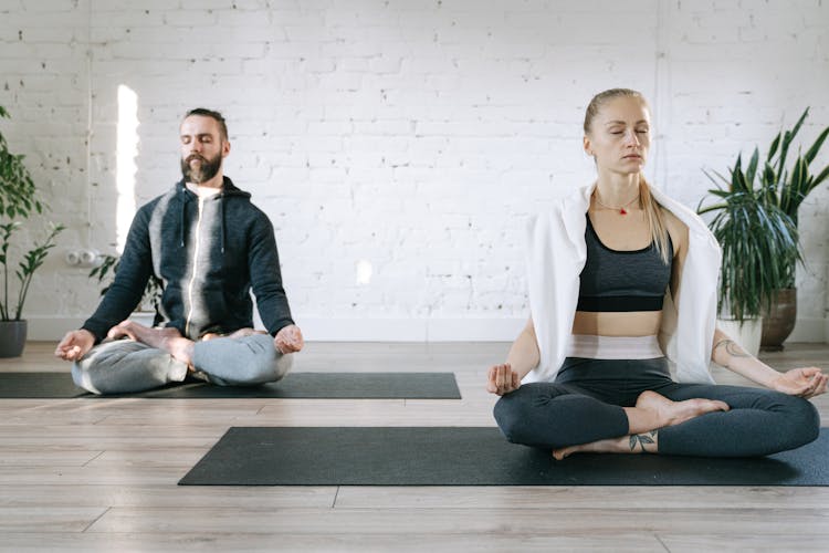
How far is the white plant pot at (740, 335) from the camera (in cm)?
408.2
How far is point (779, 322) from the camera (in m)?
4.36
